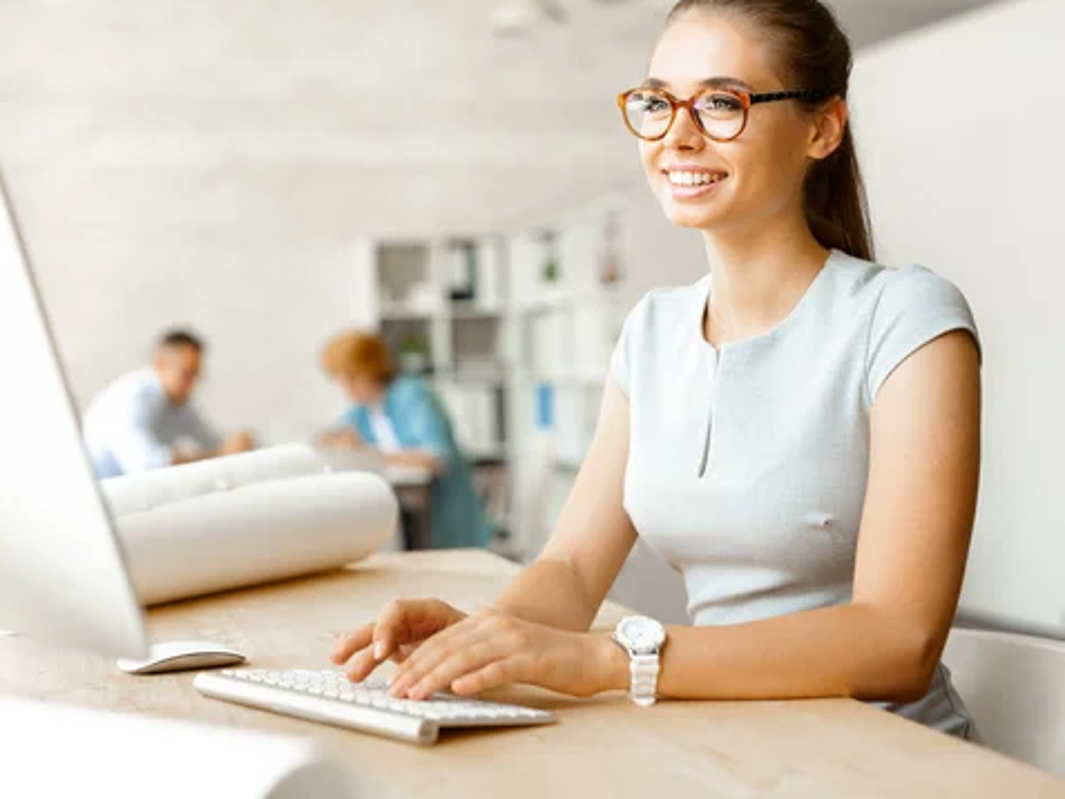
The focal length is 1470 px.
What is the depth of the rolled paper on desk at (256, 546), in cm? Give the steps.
Endpoints: (126, 562), (397, 508)
True size ≈ 33.3 cm
Apparent size = √((397 − 126)² + (562 − 508)²) = 276 px
Depth = focal length × true size ÷ apparent size = 1470 × 33.3 ÷ 276 = 177.4 cm
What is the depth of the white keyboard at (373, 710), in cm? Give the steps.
Endpoints: (202, 672), (510, 726)
True size ≈ 22.5 cm
Apparent size = √((510 − 202)² + (726 − 672)²) = 313 px
Depth = focal length × true size ÷ apparent size = 1470 × 22.5 ÷ 313 = 105.7 cm
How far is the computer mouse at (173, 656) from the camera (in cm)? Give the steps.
Endpoints: (117, 665), (241, 652)
True size ≈ 10.7 cm
Apparent size = √((241 − 117)² + (665 − 652)²) = 125 px
Depth = focal length × true size ÷ apparent size = 1470 × 10.7 ÷ 125 = 125.8 cm
